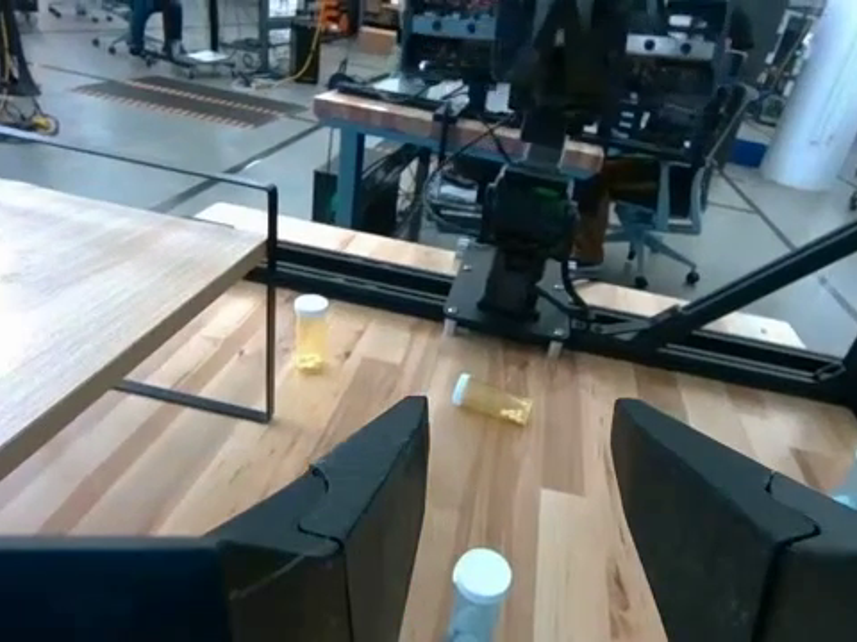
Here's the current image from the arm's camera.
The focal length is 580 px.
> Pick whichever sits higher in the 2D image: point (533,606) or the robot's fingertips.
the robot's fingertips
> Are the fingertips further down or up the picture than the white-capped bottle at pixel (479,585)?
up
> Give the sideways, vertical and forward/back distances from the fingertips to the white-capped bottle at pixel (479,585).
1.0 centimeters to the left, then 14.8 centimeters down, then 11.2 centimeters forward
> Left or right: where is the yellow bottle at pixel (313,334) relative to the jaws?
left
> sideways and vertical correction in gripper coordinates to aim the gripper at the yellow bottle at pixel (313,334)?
14.6 centimeters to the left, then 11.3 centimeters down
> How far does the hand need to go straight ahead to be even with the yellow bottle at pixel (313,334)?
approx. 34.5 centimeters
